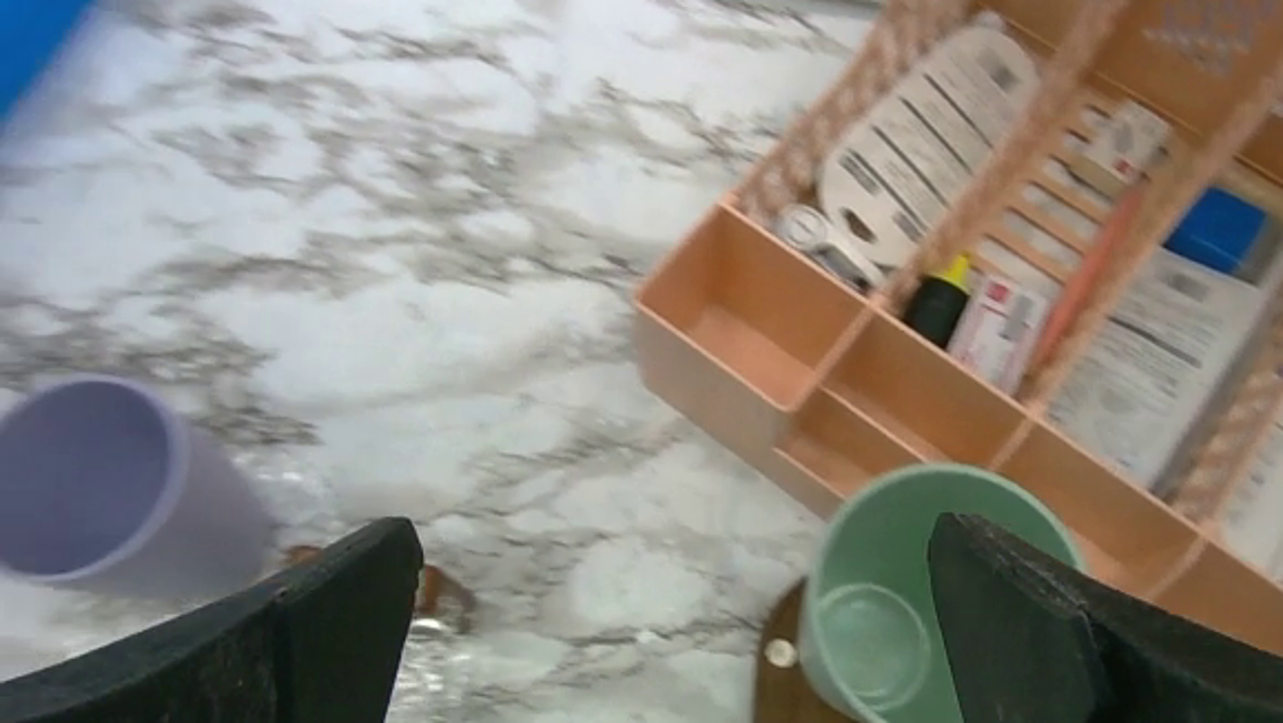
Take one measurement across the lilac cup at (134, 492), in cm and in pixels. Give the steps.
True size ≈ 7.8 cm
Opposite edges: (125, 595), (144, 388)
Size in pixels = √((144 − 125)² + (595 − 388)²) = 208 px
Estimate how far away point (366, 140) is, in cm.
49.4
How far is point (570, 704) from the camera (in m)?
0.392
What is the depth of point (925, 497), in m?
0.294
